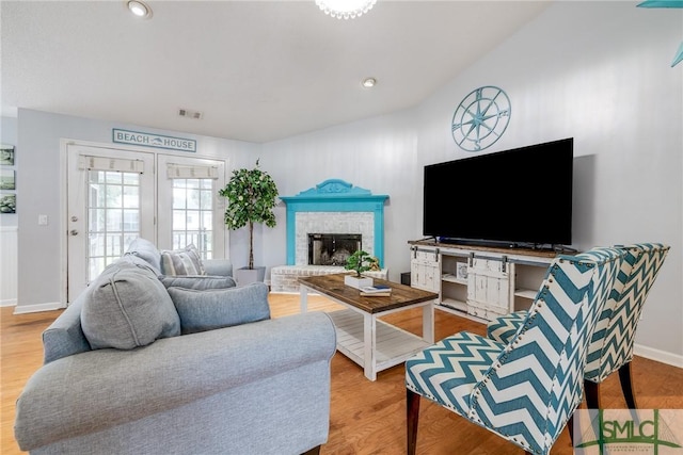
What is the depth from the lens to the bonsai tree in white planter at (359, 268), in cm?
260.0
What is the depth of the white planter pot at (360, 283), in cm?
253.7
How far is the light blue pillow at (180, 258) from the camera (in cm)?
261.1
